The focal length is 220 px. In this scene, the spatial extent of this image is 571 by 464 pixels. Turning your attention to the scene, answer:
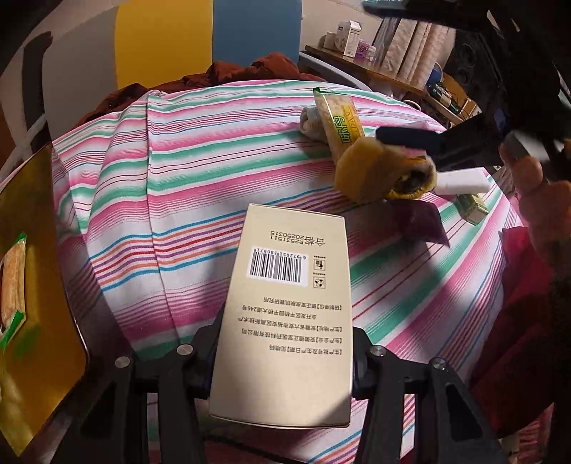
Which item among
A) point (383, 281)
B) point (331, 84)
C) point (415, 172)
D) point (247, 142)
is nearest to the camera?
point (383, 281)

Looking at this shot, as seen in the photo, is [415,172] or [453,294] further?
[415,172]

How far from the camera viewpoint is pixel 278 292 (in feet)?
0.325

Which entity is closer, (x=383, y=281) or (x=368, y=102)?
(x=383, y=281)

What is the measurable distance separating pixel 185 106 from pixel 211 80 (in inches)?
16.15

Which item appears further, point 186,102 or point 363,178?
point 186,102

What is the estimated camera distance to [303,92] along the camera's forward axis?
1.087 feet

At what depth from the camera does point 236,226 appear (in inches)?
6.34

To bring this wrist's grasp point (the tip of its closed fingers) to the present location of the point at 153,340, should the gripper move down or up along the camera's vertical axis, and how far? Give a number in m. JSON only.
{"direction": "down", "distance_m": 0.019}

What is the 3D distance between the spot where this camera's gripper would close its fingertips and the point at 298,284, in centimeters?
3.5

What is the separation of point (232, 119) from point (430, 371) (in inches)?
12.27

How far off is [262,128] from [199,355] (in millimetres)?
256

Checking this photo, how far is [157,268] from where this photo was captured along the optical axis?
12.9 centimetres

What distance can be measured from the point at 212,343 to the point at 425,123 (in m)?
0.255

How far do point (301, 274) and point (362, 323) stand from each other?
0.216 ft

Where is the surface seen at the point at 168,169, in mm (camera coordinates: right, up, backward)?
(-107, 76, -179)

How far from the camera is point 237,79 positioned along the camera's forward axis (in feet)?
1.328

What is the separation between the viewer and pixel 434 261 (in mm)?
177

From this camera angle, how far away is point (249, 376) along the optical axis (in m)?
0.073

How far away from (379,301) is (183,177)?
194mm

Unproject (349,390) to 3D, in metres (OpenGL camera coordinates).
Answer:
(0.026, -0.053, -0.068)

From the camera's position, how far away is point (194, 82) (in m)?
0.505

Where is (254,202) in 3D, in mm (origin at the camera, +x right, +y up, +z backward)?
(-22, 39, -178)

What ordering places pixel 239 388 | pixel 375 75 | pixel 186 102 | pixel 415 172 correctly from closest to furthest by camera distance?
pixel 239 388
pixel 415 172
pixel 186 102
pixel 375 75

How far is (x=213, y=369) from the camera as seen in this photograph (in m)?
0.075

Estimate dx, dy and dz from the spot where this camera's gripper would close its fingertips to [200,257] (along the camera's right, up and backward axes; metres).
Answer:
(-0.054, 0.029, -0.011)

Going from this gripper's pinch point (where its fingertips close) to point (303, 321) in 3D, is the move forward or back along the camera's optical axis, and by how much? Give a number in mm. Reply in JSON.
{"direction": "back", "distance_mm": 39}
